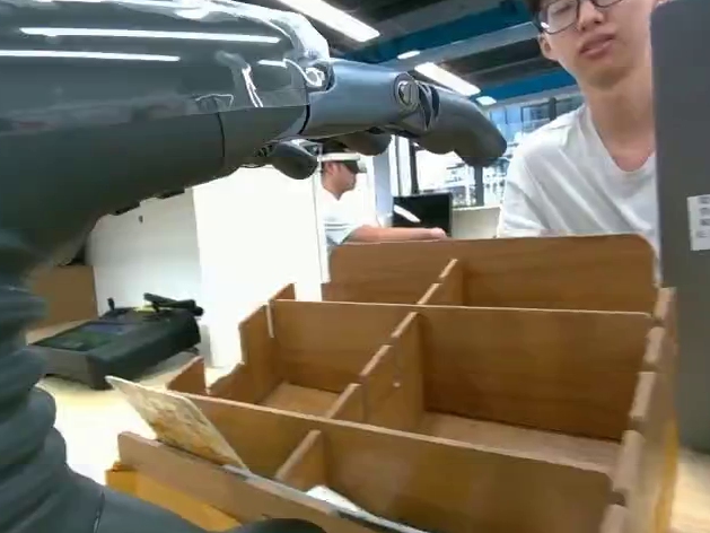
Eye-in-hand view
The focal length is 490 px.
The estimated depth of point (472, 368) from the camera is 22.0 cm.
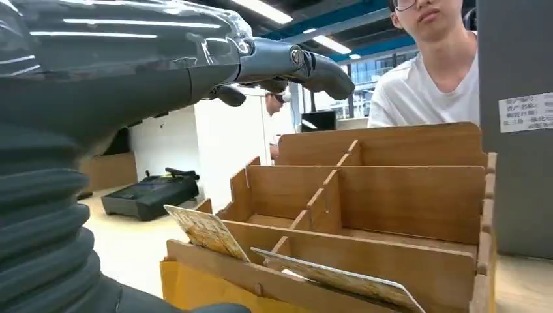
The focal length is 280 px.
The estimated depth of the box @ (391, 196) from the camera is 20.9 cm.
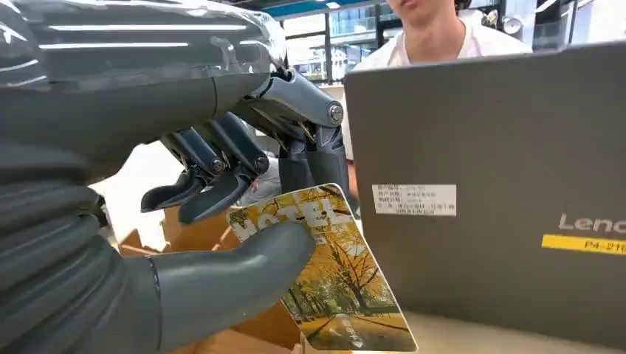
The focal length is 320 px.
The estimated depth of point (139, 189) from the camera is 58.7 cm.
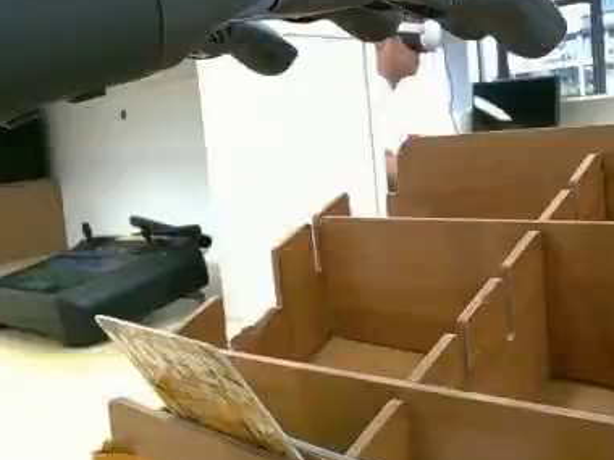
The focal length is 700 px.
The estimated depth of point (580, 215) from the camera is 22.8 cm.
